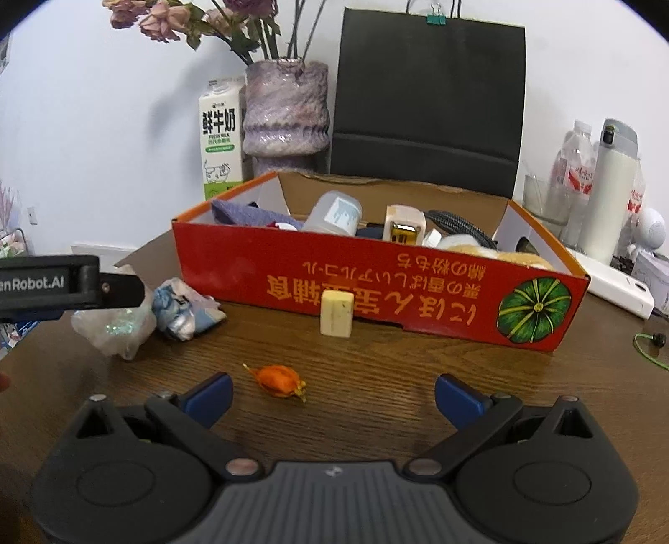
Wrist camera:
Quick one: depth of the red cardboard box at (376, 288)? Tell me briefly. Estimated at 0.213 meters.
The cream charger at (404, 224) from the white bottle at (334, 212), distance? Tell me briefly. It comes to 0.057 meters.
The orange dried fruit at (278, 378) is how far from the camera? Tell me briefly. It's 0.172 meters away.
Which is closer to the camera if you compare the spot at (319, 413) and the crumpled blue-white wrapper at (183, 310)? Tell me briefly. The spot at (319, 413) is the nearer one.
What's the z-distance of the spot at (410, 48) from the camera? Tell me briefly. Approximately 0.301 meters.
Distance of the cream block at (335, 313) from the lens? Tell me briefly. 0.214 meters.
Figure out whether the black paper bag at (427, 104) or the cream charger at (404, 224) is nearer the camera. Tell me briefly. The cream charger is the nearer one.
